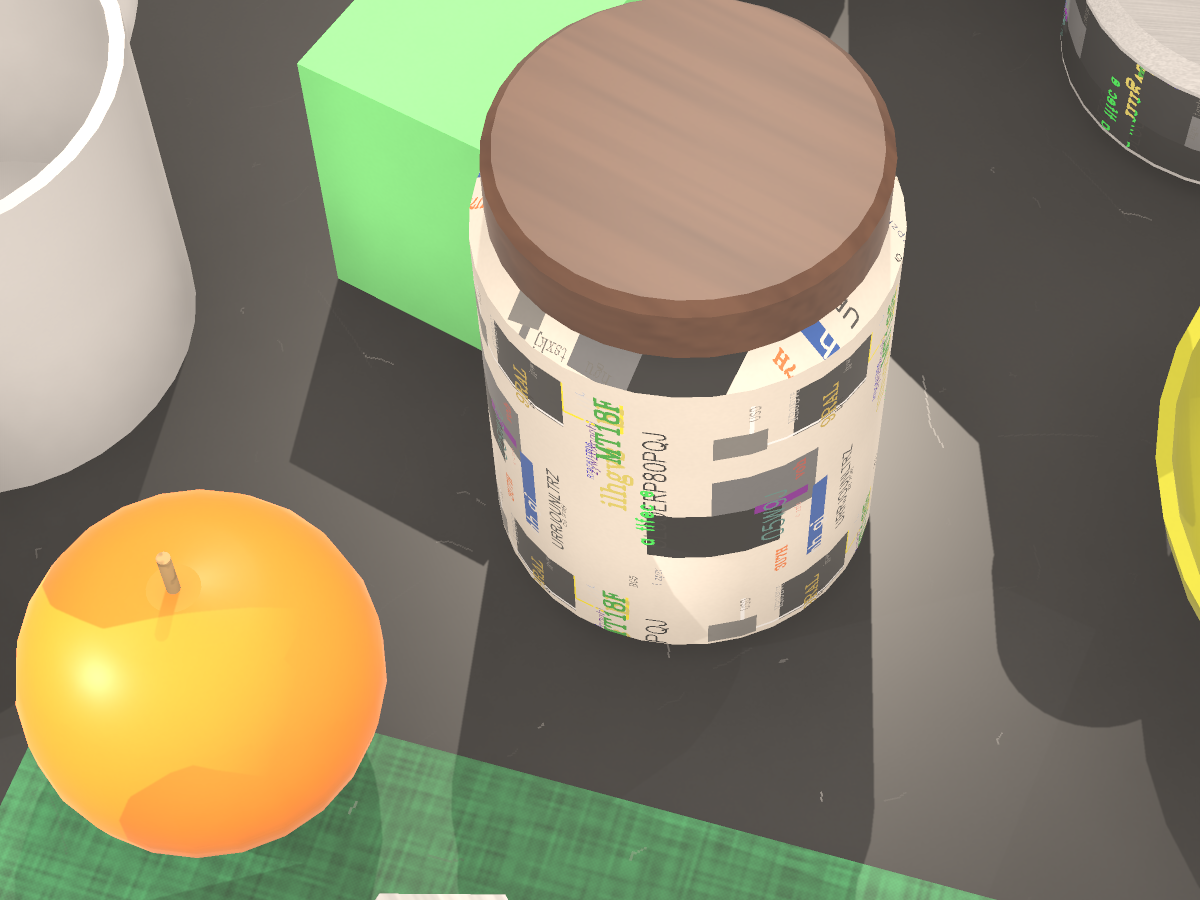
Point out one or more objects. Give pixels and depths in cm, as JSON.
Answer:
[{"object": "jar", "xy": [686, 313], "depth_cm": 38.3}]

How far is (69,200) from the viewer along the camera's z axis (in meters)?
0.445

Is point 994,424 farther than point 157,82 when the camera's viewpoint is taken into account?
No

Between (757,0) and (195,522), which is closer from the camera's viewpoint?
(195,522)

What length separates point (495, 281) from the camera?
1.338ft

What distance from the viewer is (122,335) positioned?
19.04 inches

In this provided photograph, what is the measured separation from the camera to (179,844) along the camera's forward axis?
42.2cm

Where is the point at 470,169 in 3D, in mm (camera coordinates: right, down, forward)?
(-25, -54, 462)

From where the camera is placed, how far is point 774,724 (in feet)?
1.524

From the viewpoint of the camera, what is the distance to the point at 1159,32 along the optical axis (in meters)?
0.512

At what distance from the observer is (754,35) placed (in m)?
0.413

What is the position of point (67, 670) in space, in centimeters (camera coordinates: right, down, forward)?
(-9.1, 3.8, 41.2)

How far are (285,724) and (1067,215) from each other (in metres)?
0.220

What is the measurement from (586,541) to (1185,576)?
0.356ft

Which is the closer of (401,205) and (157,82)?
(401,205)

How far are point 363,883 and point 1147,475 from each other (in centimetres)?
17.9

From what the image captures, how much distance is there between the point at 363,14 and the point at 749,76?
10.1cm

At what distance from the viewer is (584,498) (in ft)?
1.418
